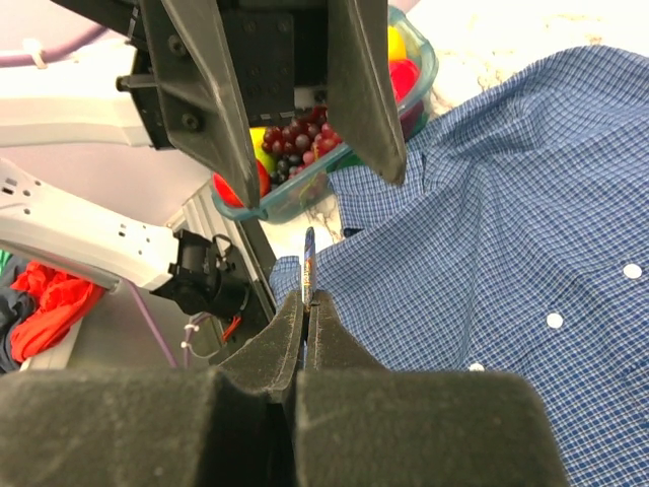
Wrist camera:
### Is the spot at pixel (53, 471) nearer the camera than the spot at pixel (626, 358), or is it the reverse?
spot at pixel (53, 471)

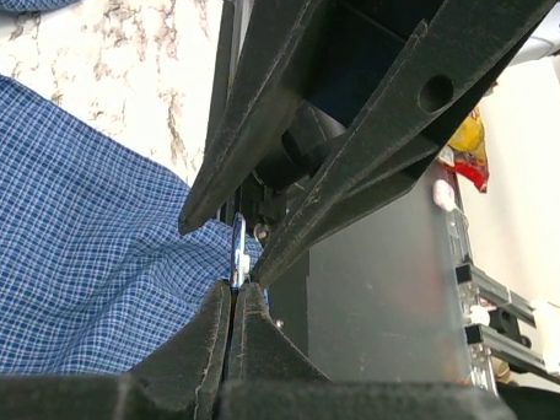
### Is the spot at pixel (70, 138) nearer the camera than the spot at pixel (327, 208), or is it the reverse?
spot at pixel (327, 208)

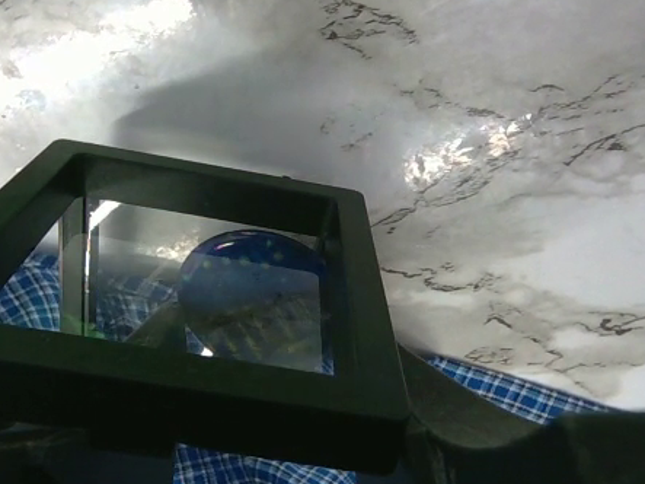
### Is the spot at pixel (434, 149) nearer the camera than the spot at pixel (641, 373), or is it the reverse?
spot at pixel (434, 149)

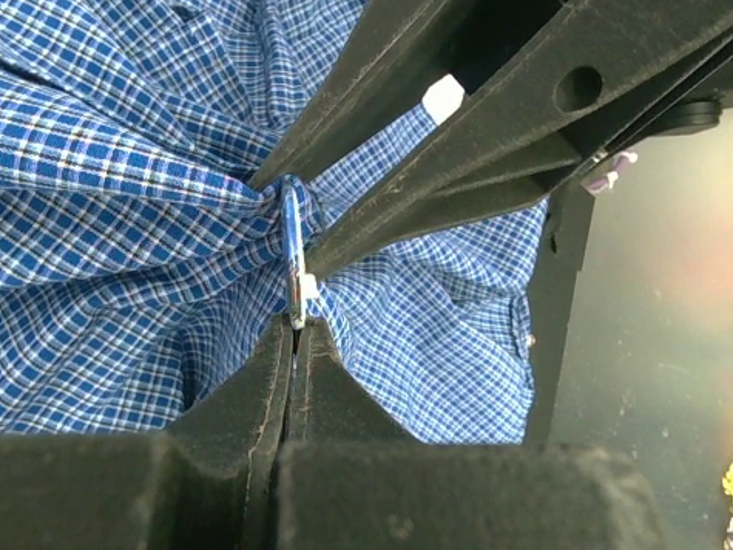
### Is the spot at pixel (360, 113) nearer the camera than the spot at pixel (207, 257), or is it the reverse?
spot at pixel (360, 113)

